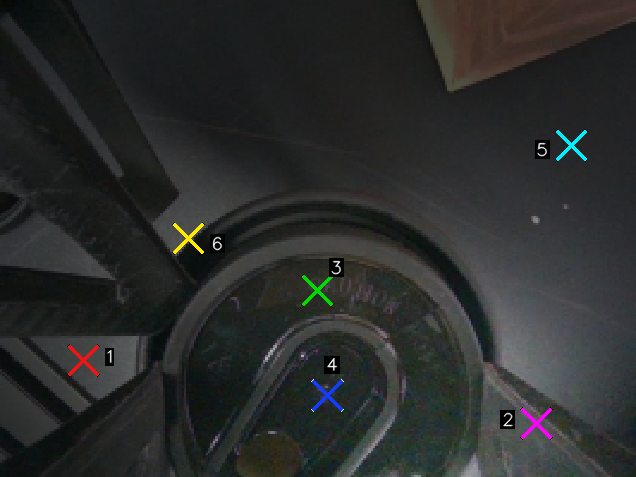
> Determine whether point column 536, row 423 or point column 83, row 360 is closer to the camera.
point column 536, row 423
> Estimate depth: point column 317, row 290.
approximately 8.7 cm
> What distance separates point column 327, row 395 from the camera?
approximately 9.1 cm
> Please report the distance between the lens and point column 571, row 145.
approximately 21.4 cm
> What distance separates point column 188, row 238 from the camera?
approximately 20.3 cm
